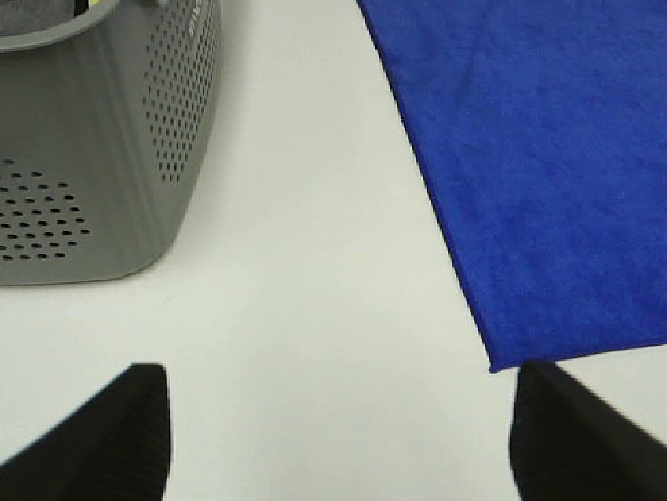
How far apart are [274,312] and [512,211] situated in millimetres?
186

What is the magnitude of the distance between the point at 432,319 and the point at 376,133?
0.180 metres

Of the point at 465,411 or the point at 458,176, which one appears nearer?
the point at 465,411

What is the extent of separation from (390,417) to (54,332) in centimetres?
21.4

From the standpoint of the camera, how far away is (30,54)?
0.992 ft

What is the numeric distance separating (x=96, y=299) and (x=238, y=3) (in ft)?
1.173

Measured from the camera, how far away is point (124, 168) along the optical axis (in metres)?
0.378

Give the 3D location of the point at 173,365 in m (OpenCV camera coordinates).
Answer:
(-0.096, 0.069, 0.405)

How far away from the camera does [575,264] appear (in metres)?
0.448

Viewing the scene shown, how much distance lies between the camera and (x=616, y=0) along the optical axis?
647 mm

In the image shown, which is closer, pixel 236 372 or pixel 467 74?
pixel 236 372

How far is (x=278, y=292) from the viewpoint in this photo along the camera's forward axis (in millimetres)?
437

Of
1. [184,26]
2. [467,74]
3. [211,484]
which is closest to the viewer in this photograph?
[211,484]

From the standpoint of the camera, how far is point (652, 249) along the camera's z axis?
0.455 meters

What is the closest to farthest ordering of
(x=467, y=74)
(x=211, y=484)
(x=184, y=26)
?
(x=211, y=484), (x=184, y=26), (x=467, y=74)

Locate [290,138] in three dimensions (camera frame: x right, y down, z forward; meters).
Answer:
(-0.034, -0.090, 0.532)

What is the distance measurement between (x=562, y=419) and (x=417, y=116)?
46.6 cm

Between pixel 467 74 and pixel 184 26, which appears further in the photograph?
pixel 467 74

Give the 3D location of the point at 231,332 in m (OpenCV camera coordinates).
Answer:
(-0.064, 0.051, 0.419)

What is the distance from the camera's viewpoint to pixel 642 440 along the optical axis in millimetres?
90

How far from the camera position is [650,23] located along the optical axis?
0.622 metres

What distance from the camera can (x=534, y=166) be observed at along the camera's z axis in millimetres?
505

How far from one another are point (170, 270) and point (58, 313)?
2.90 inches
